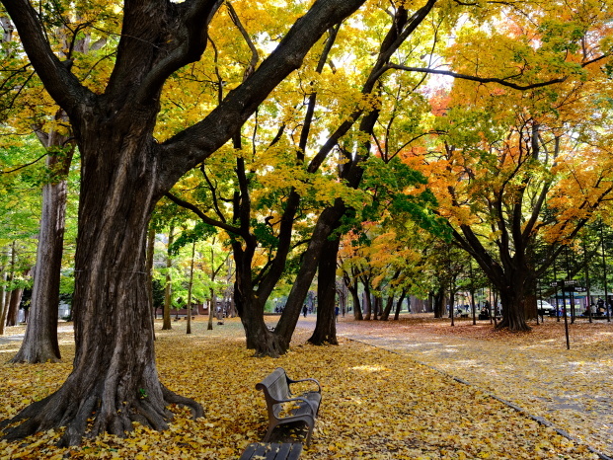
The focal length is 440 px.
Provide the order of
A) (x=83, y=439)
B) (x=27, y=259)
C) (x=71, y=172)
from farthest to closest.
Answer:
(x=27, y=259) → (x=71, y=172) → (x=83, y=439)

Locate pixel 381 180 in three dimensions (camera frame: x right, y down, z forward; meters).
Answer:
(1.68, -1.12, 9.76)

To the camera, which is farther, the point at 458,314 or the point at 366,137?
the point at 458,314

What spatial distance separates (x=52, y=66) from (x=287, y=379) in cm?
453

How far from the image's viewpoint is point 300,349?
12.8 metres

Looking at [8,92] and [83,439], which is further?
[8,92]

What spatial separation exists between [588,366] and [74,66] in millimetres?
11959

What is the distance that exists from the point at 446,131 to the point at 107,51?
878 cm

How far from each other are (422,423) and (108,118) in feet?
17.0

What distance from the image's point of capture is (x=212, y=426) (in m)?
4.97

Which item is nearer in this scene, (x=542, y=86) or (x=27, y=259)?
(x=542, y=86)

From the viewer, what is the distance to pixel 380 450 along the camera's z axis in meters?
4.42

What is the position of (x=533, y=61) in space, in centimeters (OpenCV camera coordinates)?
(449, -332, 854)

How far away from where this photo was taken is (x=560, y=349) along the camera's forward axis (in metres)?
12.6

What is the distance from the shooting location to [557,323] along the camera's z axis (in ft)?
77.5

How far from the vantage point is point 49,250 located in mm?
10922

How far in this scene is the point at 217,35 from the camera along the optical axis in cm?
1021

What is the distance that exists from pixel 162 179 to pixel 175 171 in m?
0.20

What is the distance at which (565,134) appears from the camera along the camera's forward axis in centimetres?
1766

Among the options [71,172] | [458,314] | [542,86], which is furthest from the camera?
[458,314]

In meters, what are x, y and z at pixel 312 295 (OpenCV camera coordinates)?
(0.91, 9.81, 65.31)

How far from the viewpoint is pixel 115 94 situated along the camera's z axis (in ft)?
16.9

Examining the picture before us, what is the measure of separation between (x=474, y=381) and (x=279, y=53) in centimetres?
654
